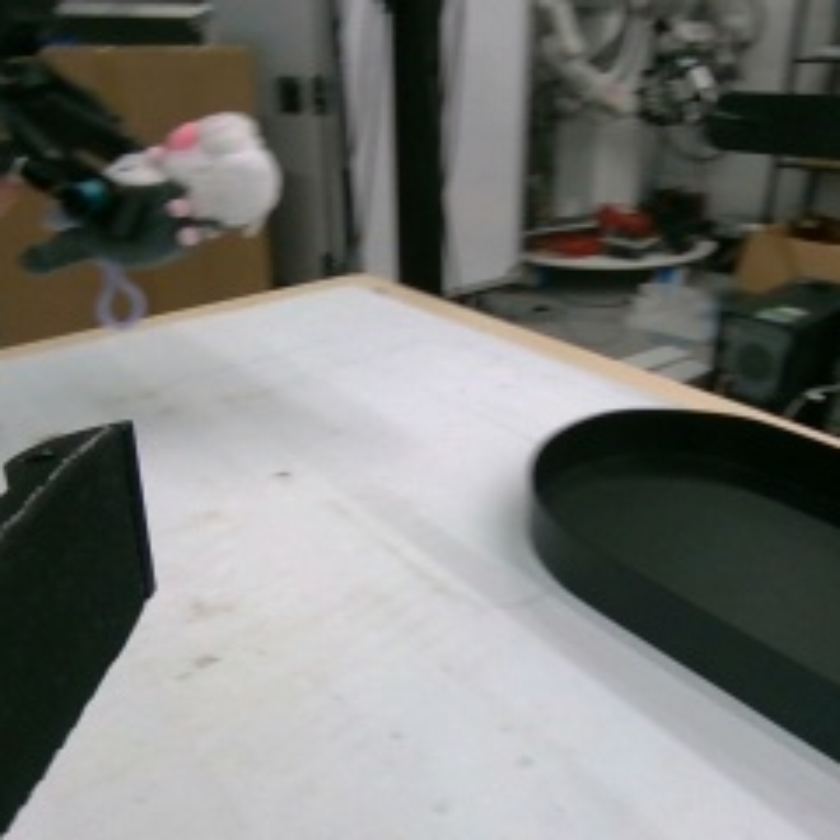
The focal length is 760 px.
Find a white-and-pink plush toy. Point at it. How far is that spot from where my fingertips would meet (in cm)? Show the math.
Where the fingertips would meet: pixel (484, 463), depth ≈ 11.2 cm
White-and-pink plush toy: pixel (215, 159), depth ≈ 37.0 cm
Forward = object depth − fingertip depth = 37.0 − 11.2 = 25.8 cm
Right of the fingertips ≈ -11.0 cm
Down from the fingertips ≈ -13.3 cm
Total distance = √(forward² + right² + down²) = √(25.8² + (-11.0)² + (-13.3)²) = 31.0 cm
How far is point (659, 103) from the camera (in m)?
2.807
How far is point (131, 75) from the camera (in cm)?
178.6
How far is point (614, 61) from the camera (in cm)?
281.3
